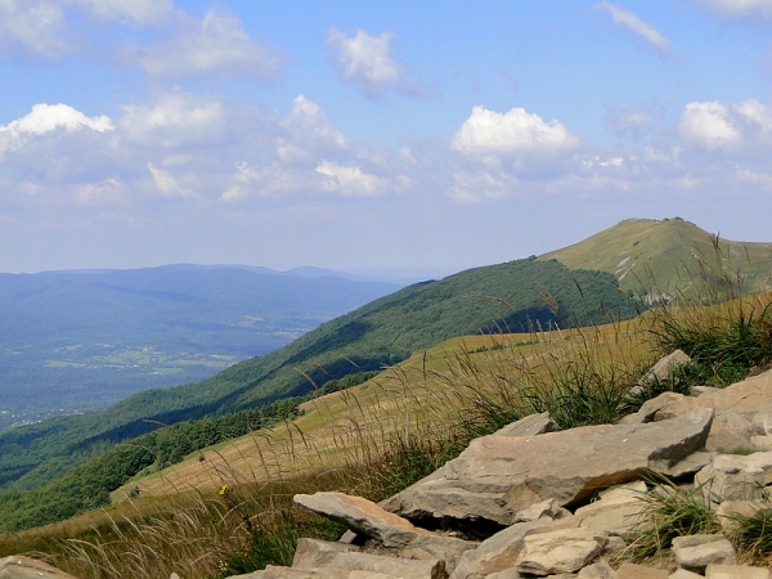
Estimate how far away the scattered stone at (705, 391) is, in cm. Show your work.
Edges: (689, 390), (717, 390)
Physical span ~ 30.4 cm
Apparent span = 717 - 689 = 28 px
Focal length ~ 760 px
Distance = focal length * physical span / apparent span = 760 * 30.4 / 28 = 825.1 cm
